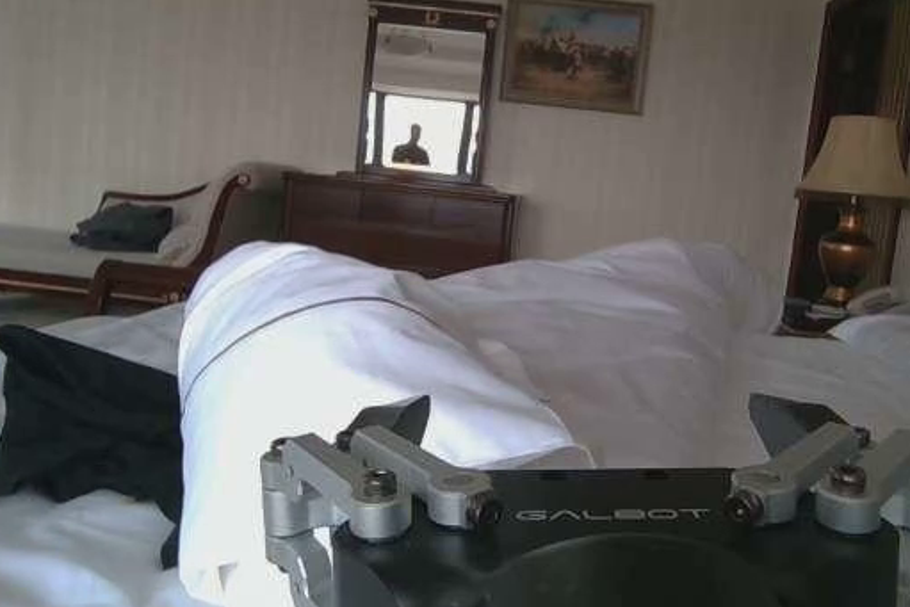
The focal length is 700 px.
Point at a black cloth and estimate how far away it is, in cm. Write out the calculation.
Location: (93, 415)
Opposite edges: (73, 497), (93, 349)
Apparent size = sqrt((93 - 73)^2 + (497 - 349)^2) = 149 px
Actual size ≈ 14.8 cm
Distance = focal length * actual size / apparent size = 700 * 14.8 / 149 = 69.5 cm
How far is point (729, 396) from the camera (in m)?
1.307
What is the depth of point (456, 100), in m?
3.840
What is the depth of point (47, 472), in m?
0.616
